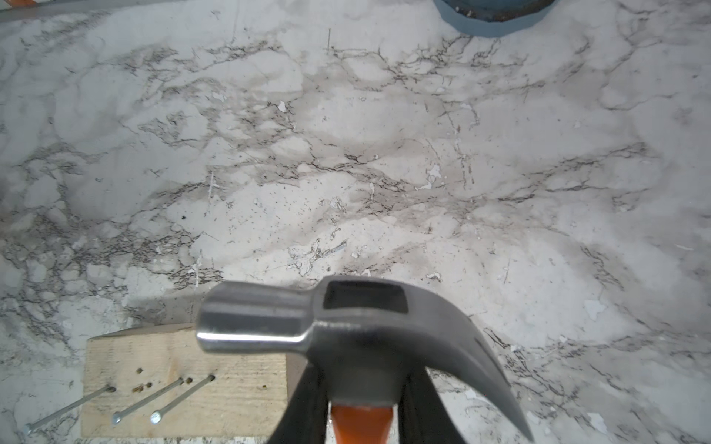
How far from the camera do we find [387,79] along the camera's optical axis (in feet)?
0.850

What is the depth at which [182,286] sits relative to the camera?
26.7 cm

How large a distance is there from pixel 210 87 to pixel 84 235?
0.739 ft

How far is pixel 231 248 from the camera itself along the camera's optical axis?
0.262 meters

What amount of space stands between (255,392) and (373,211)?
173 mm

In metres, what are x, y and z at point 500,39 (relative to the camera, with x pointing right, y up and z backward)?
(0.141, 0.166, -0.244)

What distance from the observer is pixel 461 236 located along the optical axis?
225 millimetres

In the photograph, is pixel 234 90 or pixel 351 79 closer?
pixel 351 79

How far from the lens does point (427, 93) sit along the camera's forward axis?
24.9 centimetres

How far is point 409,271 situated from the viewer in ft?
0.751

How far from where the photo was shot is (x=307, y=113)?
270 mm

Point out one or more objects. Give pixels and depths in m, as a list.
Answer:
- hammer (346, 330): 0.070 m

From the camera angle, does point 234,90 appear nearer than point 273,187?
No

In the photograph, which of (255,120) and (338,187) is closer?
(338,187)

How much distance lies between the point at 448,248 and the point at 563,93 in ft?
0.553

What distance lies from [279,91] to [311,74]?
40mm

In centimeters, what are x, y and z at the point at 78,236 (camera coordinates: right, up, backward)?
(-33.8, -1.8, -30.0)

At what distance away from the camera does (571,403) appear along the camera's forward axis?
0.637 ft
